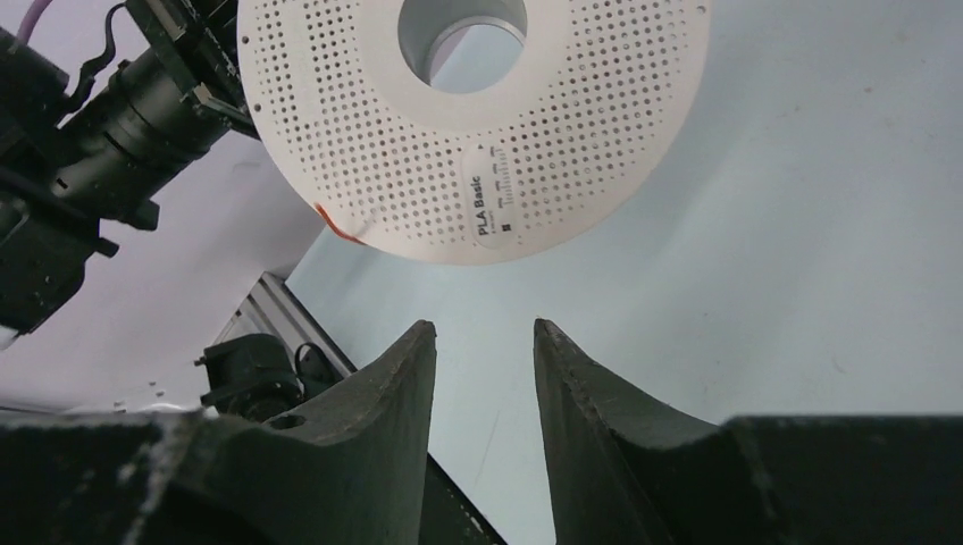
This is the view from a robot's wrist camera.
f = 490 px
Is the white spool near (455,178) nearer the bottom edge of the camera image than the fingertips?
No.
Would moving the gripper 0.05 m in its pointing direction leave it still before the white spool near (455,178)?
Yes.
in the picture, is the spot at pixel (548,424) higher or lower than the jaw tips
Lower.
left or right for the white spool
left
